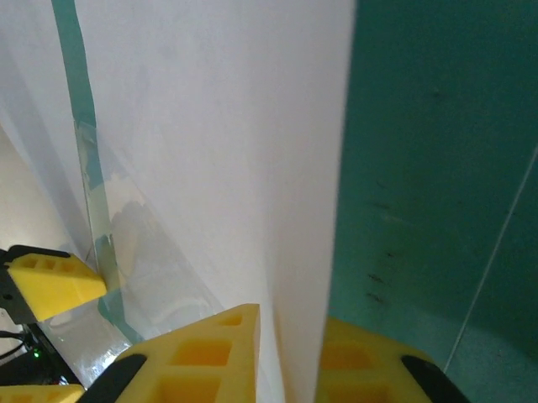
I need to center on the folder at (218, 143). Shift left or right? -> I'd say left.
Please estimate how far the folder at (218, 143) lies ahead of the gripper tips along its pointing axis. -> That'd be 2.2 in.
From what the wrist cam shows, up or down to be dead-on the folder at (218, 143)? -> Shift up, then it points at the folder at (218, 143).
